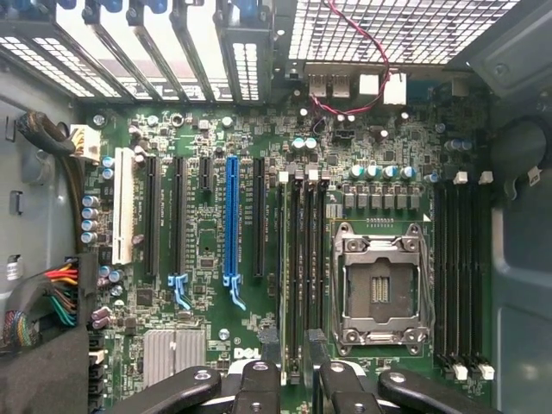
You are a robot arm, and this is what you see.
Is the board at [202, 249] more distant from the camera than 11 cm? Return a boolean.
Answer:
true
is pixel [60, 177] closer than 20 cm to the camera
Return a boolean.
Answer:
false
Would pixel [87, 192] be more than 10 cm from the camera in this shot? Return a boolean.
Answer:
true
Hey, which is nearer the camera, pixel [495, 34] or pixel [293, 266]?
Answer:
pixel [495, 34]
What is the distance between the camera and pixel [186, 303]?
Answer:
26.3 cm
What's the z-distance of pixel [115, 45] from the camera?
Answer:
18.0 cm
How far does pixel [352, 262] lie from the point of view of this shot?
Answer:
26.0 cm
